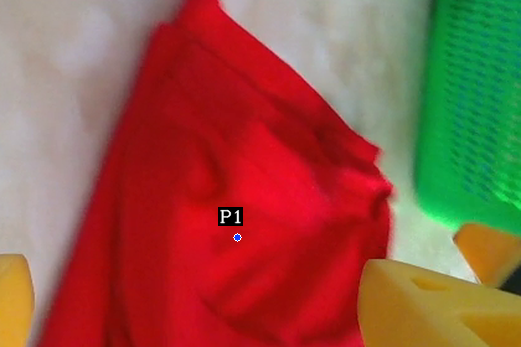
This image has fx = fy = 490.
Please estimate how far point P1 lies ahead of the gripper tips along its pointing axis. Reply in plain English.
About 9.5 centimeters, forward only.
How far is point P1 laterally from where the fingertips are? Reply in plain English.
1.8 centimeters right to line up with point P1.
